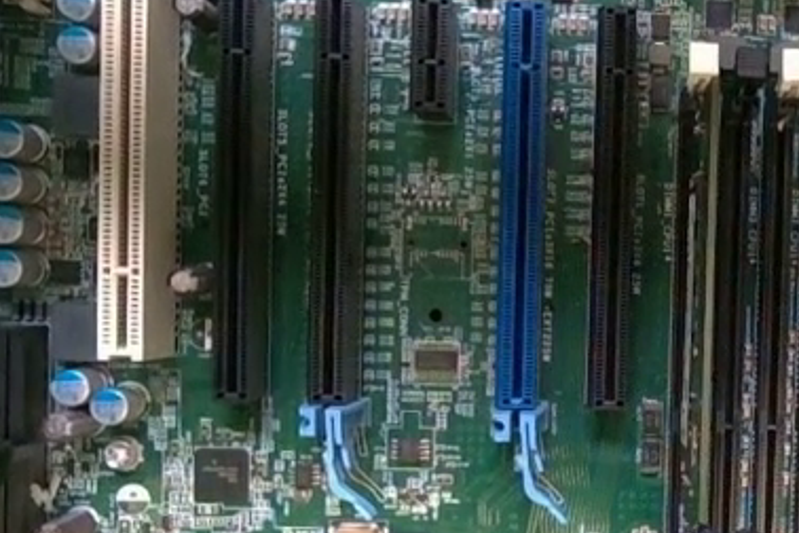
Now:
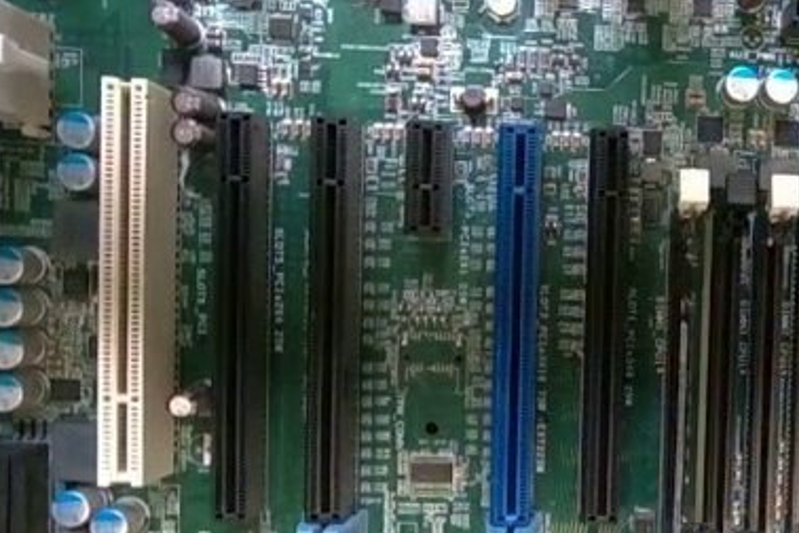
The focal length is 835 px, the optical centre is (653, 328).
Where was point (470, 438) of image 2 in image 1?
[475, 326]
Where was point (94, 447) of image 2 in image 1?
[93, 324]
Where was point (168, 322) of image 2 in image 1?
[169, 200]
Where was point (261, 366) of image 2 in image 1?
[263, 250]
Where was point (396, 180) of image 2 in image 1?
[401, 62]
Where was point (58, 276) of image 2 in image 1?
[58, 155]
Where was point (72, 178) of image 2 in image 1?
[73, 51]
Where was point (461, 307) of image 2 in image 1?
[467, 192]
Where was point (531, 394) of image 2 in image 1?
[538, 280]
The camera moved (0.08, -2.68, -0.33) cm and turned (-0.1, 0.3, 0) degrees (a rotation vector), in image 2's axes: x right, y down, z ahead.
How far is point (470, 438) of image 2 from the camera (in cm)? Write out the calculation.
Match in image 1: (475, 326)
Lens distortion: small
Without the rotation = (475, 326) rotated by (0.1, -0.3, 0) degrees = (470, 325)
Shift in y = 325 − 438 = -113 px
Pixels from centre = 325 − 328 = -3 px
Depth = (focal length × move down − pixels from centre × move ahead) / shift = (835 × (-2.68) − (-3) × (-0.33)) / (-113) = (-2237.8 − 0.99) / (-113) = -2238.79 / (-113) = 19.8 cm
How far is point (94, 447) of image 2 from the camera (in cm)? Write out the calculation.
Match in image 1: (93, 324)
Lens distortion: too large to triangulate
Estimated depth ≈ 18.3 cm
